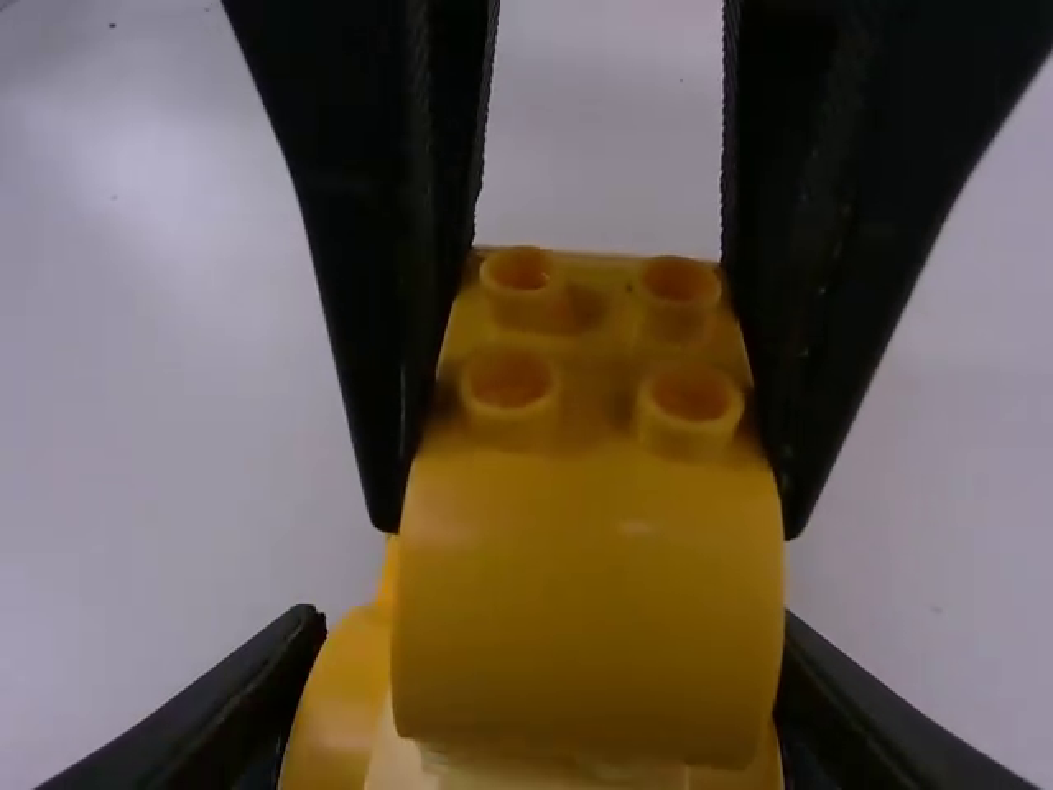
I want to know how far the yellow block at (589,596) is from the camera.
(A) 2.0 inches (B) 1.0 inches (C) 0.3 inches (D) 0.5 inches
A
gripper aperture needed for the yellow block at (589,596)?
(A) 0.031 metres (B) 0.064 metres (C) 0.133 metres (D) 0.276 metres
A
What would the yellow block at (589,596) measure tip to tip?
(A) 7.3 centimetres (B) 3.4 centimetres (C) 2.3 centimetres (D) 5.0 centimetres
D
